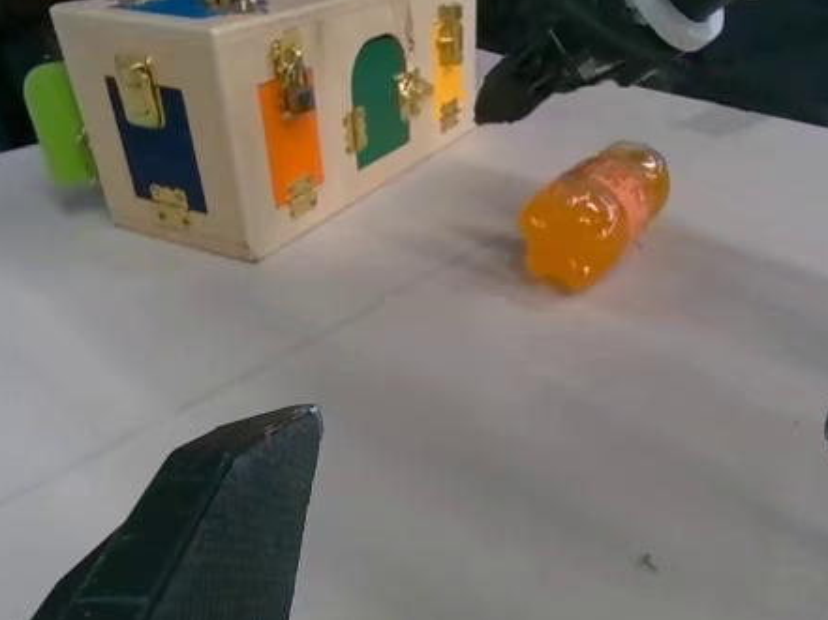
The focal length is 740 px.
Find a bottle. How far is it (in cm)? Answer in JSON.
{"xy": [594, 217], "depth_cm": 35.7}
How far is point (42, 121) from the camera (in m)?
0.400
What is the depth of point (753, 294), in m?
0.382
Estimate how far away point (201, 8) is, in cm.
37.0
